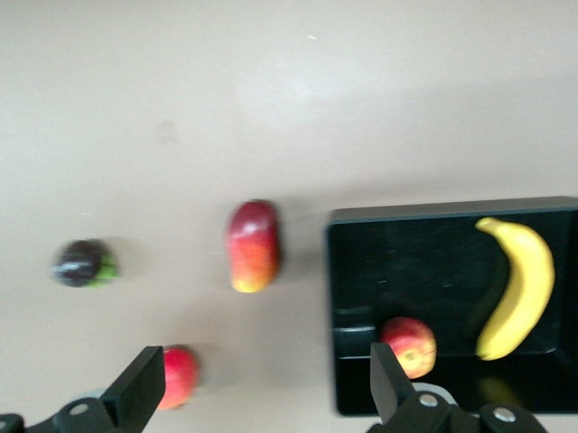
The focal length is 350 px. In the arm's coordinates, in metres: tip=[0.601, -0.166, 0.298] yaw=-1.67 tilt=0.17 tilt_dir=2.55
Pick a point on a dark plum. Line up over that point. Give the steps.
Dark plum: pixel (84, 263)
Going straight down, the gripper lands at: (302, 212)
Gap right in the image ≈ -0.279 m
Gap up in the image ≈ -0.056 m
Image right, in the arm's axes = (cos(yaw), sin(yaw)) = (cos(-1.67), sin(-1.67)) = (-0.099, -0.995)
Image up, in the arm's axes = (-sin(yaw), cos(yaw)) = (0.995, -0.099)
Move = gap right × image right + gap up × image up = -0.279 × (-0.099, -0.995) + (-0.056) × (0.995, -0.099) = (-0.028, 0.283) m
New position = tip + move = (0.601, -0.166) + (-0.028, 0.283) = (0.573, 0.117) m
Length of the move = √((-0.028)² + 0.283²) = 0.284 m
Already lined up (within 0.02 m)? 0.284 ≥ 0.02, so no
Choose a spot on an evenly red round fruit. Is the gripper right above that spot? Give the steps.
Evenly red round fruit: pixel (179, 373)
Going straight down, the gripper lands at: (302, 212)
Gap right in the image ≈ -0.167 m
Gap up in the image ≈ -0.212 m
Image right, in the arm's axes = (cos(yaw), sin(yaw)) = (cos(-1.67), sin(-1.67)) = (-0.099, -0.995)
Image up, in the arm's axes = (-sin(yaw), cos(yaw)) = (0.995, -0.099)
Move = gap right × image right + gap up × image up = -0.167 × (-0.099, -0.995) + (-0.212) × (0.995, -0.099) = (-0.194, 0.187) m
New position = tip + move = (0.601, -0.166) + (-0.194, 0.187) = (0.407, 0.021) m
Length of the move = √((-0.194)² + 0.187²) = 0.269 m
Lined up (within 0.02 m)? 0.269 ≥ 0.02, so no
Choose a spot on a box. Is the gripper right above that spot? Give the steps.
Box: pixel (424, 216)
Going straight down, the gripper lands at: (302, 212)
Gap right in the image ≈ 0.139 m
Gap up in the image ≈ 0.009 m
Image right, in the arm's axes = (cos(yaw), sin(yaw)) = (cos(-1.67), sin(-1.67)) = (-0.099, -0.995)
Image up, in the arm's axes = (-sin(yaw), cos(yaw)) = (0.995, -0.099)
Move = gap right × image right + gap up × image up = 0.139 × (-0.099, -0.995) + 0.009 × (0.995, -0.099) = (-0.005, -0.139) m
New position = tip + move = (0.601, -0.166) + (-0.005, -0.139) = (0.596, -0.305) m
Length of the move = √((-0.005)² + (-0.139)²) = 0.139 m
Lined up (within 0.02 m)? 0.139 ≥ 0.02, so no
